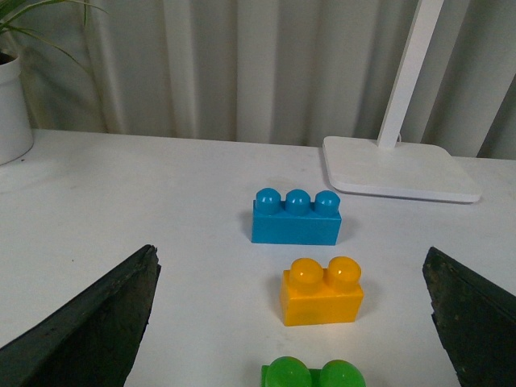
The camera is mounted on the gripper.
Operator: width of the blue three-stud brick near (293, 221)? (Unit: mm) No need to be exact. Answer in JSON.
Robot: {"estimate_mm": 64}
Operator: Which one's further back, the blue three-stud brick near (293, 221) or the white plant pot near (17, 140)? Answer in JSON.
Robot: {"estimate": "white plant pot"}
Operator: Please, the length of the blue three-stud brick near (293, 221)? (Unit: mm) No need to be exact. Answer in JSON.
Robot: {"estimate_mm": 97}
